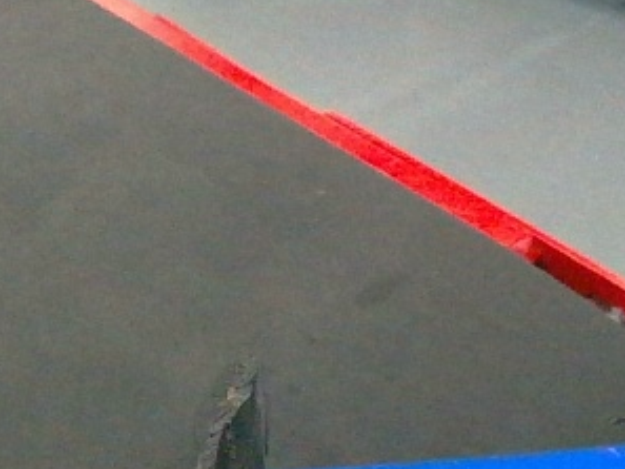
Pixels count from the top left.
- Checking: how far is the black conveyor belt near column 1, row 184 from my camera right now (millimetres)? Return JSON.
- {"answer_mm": 668}
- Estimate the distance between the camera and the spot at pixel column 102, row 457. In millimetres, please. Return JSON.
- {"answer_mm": 464}
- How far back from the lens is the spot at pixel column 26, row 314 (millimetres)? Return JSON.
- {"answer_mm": 550}
